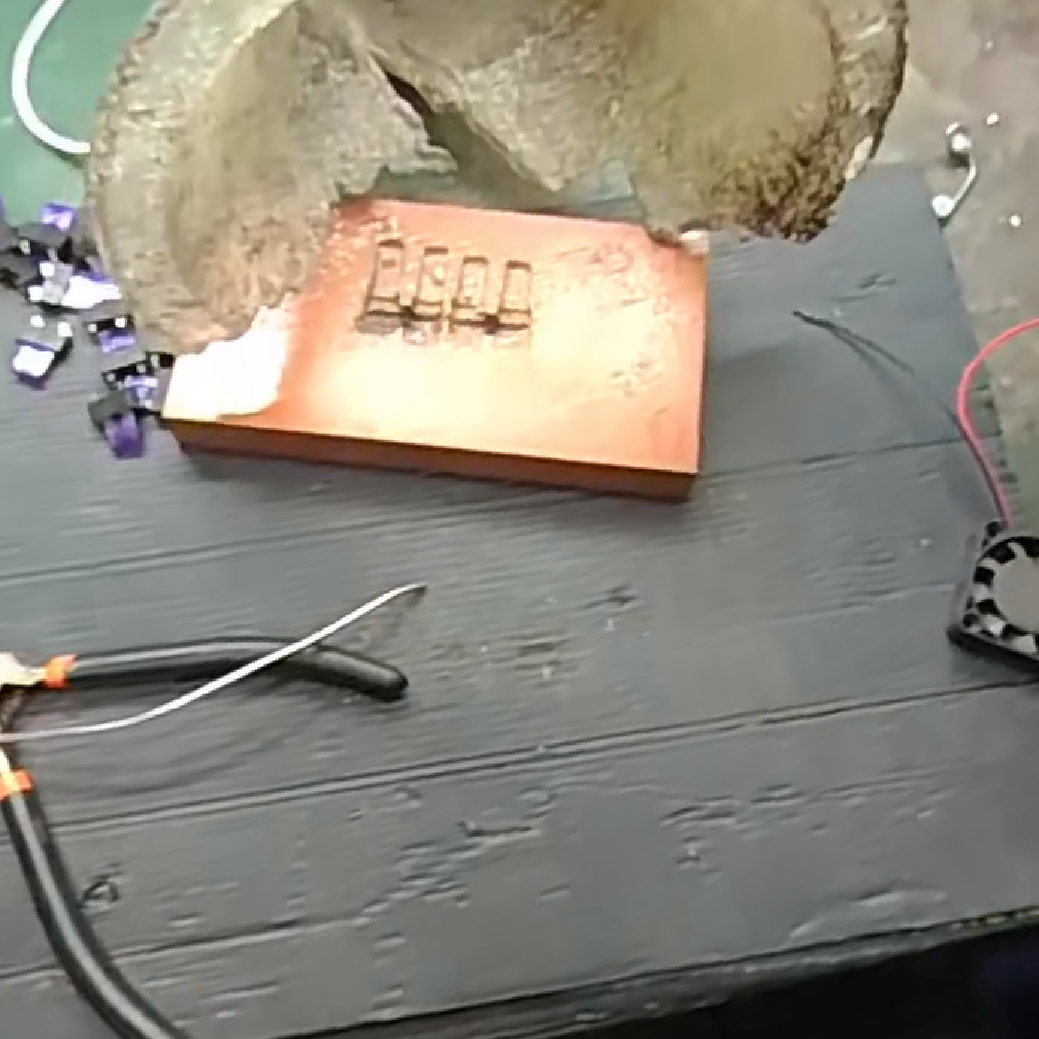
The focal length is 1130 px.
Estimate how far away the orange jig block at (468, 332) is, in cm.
38.1
